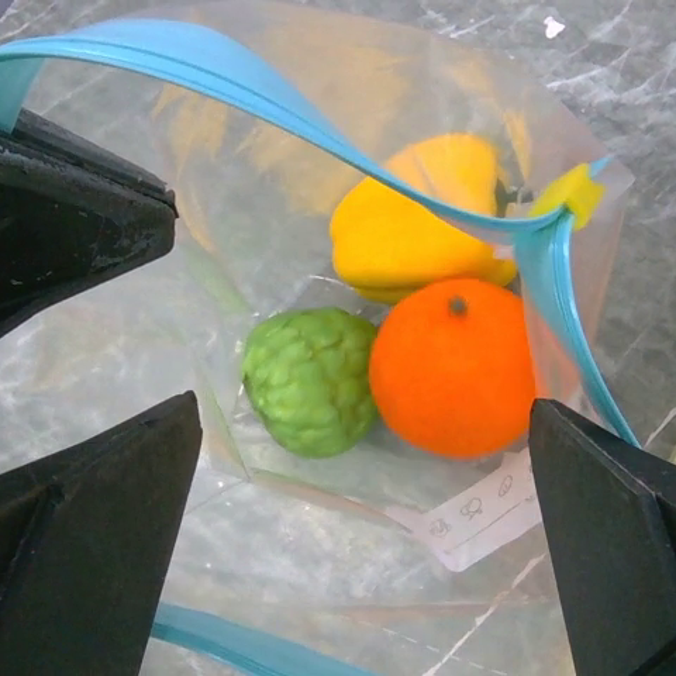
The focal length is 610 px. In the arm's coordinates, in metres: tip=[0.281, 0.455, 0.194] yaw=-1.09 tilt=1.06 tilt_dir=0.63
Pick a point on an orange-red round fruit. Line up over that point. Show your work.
Orange-red round fruit: at (449, 358)
Going straight down, the gripper lands at: (439, 422)
Offset right in the image ≈ 0.006 m
Offset up in the image ≈ 0.025 m
Image right, in the arm's axes = (cos(yaw), sin(yaw)) = (cos(-1.09), sin(-1.09)) = (0.462, -0.887)
Image up, in the arm's axes = (-sin(yaw), cos(yaw)) = (0.887, 0.462)
Move = offset right × image right + offset up × image up = 0.006 × (0.462, -0.887) + 0.025 × (0.887, 0.462) = (0.025, 0.006) m
New position = tip + move = (0.281, 0.455) + (0.025, 0.006) = (0.306, 0.461) m
Distance to move = √(0.025² + 0.006²) = 0.026 m
Lined up already (within 0.02 m)? 0.026 ≥ 0.02, so no
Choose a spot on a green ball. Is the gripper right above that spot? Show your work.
Green ball: at (304, 366)
Going straight down, the gripper lands at: (439, 422)
Offset right in the image ≈ -0.060 m
Offset up in the image ≈ 0.024 m
Image right, in the arm's axes = (cos(yaw), sin(yaw)) = (cos(-1.09), sin(-1.09)) = (0.462, -0.887)
Image up, in the arm's axes = (-sin(yaw), cos(yaw)) = (0.887, 0.462)
Move = offset right × image right + offset up × image up = -0.060 × (0.462, -0.887) + 0.024 × (0.887, 0.462) = (-0.006, 0.064) m
New position = tip + move = (0.281, 0.455) + (-0.006, 0.064) = (0.275, 0.519) m
Distance to move = √((-0.006)² + 0.064²) = 0.064 m
Lined up (within 0.02 m)? 0.064 ≥ 0.02, so no
